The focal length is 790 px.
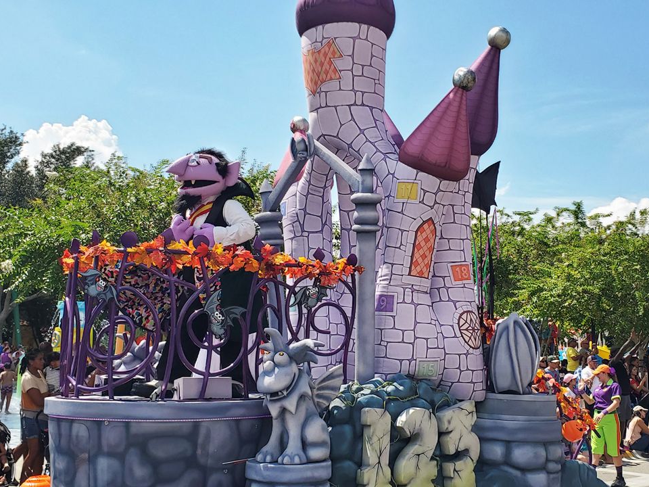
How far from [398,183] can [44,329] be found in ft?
95.3

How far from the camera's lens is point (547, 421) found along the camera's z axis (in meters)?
6.49

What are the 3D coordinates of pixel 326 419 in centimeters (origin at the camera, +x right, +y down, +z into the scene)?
(2, 125, 563)

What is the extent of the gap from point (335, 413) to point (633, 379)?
9924 millimetres

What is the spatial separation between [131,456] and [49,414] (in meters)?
0.74

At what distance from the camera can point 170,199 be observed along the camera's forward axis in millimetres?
16593

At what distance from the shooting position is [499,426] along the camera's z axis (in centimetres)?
640

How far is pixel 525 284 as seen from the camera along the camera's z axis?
1835cm

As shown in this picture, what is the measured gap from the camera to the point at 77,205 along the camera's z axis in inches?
675

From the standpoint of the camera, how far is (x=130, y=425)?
4748mm

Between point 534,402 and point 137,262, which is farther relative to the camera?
point 534,402

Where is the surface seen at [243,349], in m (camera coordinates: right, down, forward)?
(-0.53, 0.69, 5.18)

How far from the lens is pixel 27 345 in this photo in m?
34.7

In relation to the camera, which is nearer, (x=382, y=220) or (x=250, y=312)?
(x=250, y=312)

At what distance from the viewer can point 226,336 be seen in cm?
517

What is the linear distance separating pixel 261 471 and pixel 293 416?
38 centimetres

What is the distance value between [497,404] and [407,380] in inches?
38.6

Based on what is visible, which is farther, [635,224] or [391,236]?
[635,224]

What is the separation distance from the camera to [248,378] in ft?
17.6

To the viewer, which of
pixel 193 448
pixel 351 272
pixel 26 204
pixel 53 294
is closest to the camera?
pixel 193 448

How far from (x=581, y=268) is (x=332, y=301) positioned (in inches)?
463

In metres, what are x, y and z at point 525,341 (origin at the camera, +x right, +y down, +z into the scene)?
(1.71, 0.84, 6.77)

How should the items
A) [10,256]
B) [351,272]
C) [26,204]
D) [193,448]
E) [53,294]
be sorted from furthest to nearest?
[26,204], [53,294], [10,256], [351,272], [193,448]
